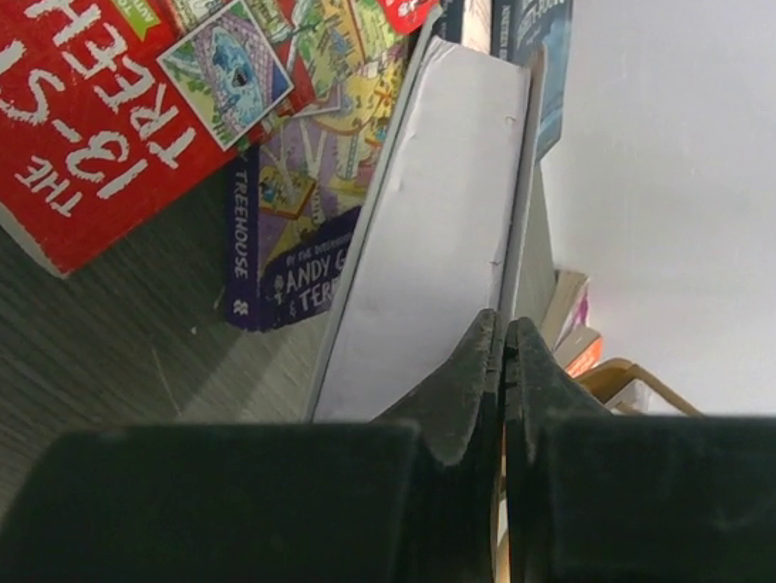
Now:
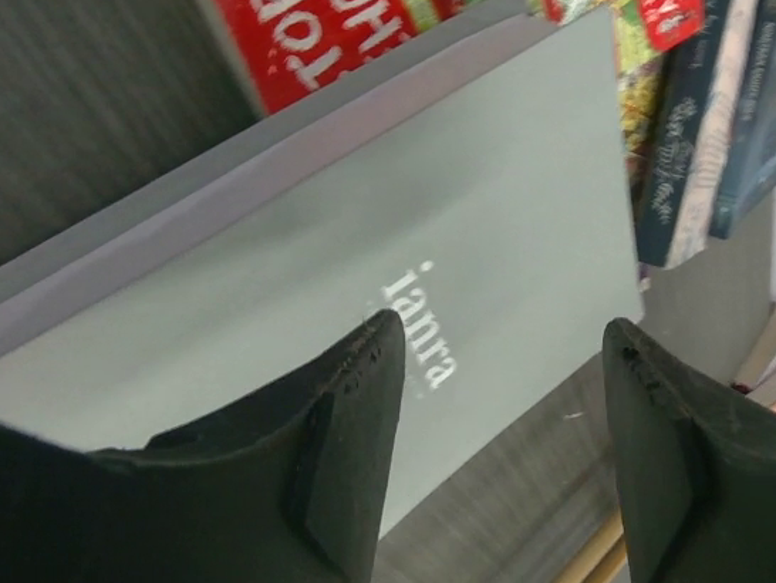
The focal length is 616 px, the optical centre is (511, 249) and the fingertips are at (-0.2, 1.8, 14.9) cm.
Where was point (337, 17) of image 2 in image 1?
[12, 5]
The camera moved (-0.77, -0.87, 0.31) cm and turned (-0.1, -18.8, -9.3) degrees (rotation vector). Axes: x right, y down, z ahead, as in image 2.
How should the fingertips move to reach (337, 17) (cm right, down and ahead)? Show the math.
In image 1: (12, 5)
Lens distortion: small, but the parallax is too slight for a reliable depth
Depth by eye ≈ 18.2 cm
Right of the camera = (x − centre x) × depth / focal length = (337 − 511) × 18.2 / 616 = -5.1 cm
Down from the camera = (y − centre y) × depth / focal length = (17 − 249) × 18.2 / 616 = -6.9 cm
From the fingertips = (right, down, depth) − fingertips = (-5.1, -6.9, 18.2) − (-0.2, 1.8, 14.9) = (-4.9, -8.7, 3.3) cm
Between the fingers? no
